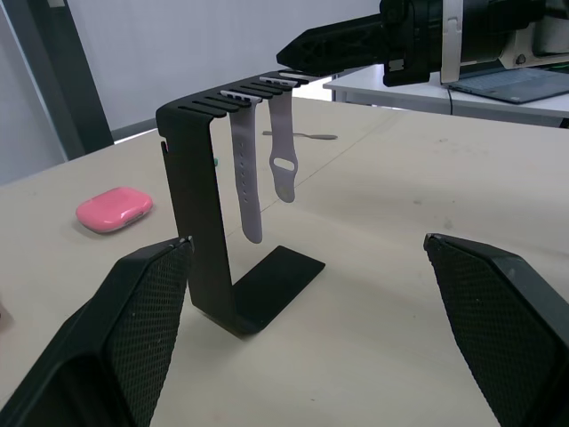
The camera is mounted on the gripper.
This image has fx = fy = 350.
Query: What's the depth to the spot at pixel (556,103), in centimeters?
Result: 86.9
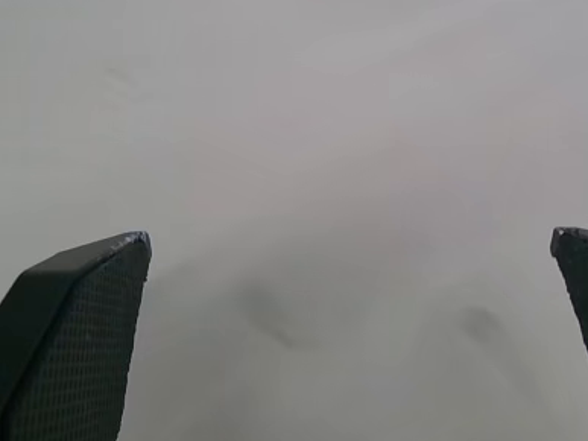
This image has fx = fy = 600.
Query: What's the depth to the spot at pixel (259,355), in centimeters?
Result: 13.2
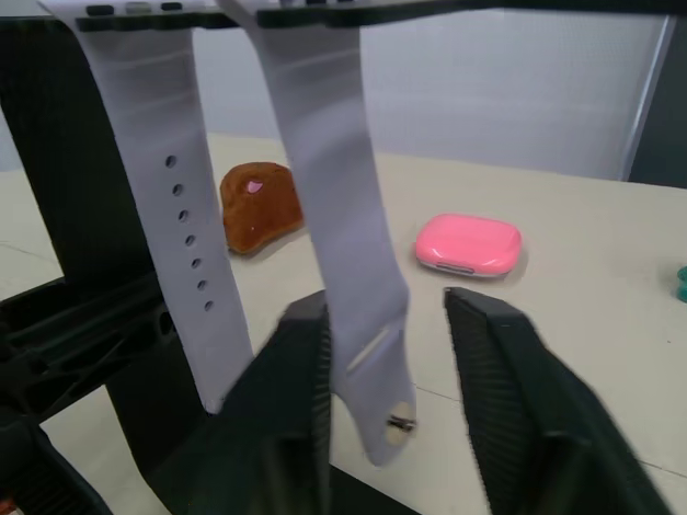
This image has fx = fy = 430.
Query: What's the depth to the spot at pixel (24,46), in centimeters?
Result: 8.9
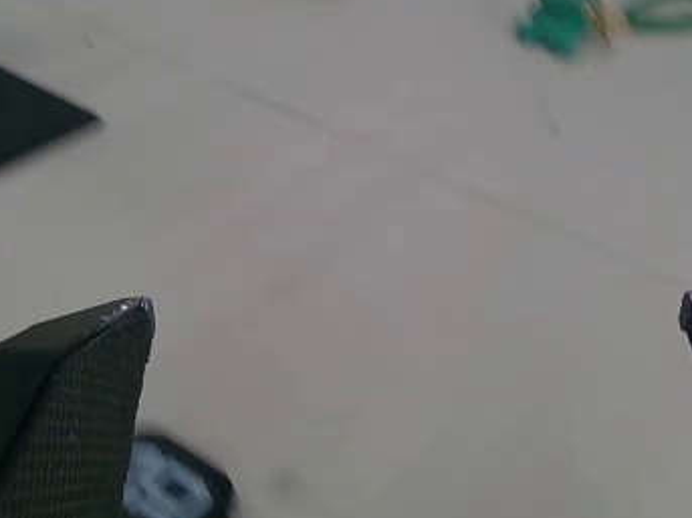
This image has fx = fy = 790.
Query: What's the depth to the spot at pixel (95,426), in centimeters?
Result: 8.3
